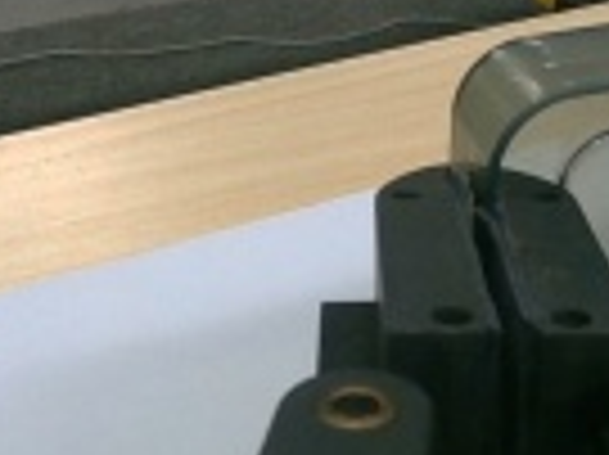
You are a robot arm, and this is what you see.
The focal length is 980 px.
**Question:** Can you see whether pixel [354, 425] or pixel [557, 92] is farther from the camera?
**Answer:** pixel [557, 92]

**Question:** Looking at this photo, what's the depth of pixel [218, 78]? (Unit: inches) Just the number.
**Answer:** 56.4

**Question:** Find which of pixel [137, 222] and pixel [155, 290] lies farther from the camera.
**Answer:** pixel [137, 222]

**Question:** what depth is pixel [200, 38] at
(Unit: inches) Just the number.
**Answer:** 59.4

**Question:** please estimate depth for pixel [96, 155]
(Unit: inches) Just the number.
**Answer:** 14.5

**Question:** what is distance between pixel [137, 222] and pixel [96, 155]
(Unit: inches) Just the number.
**Answer:** 1.6

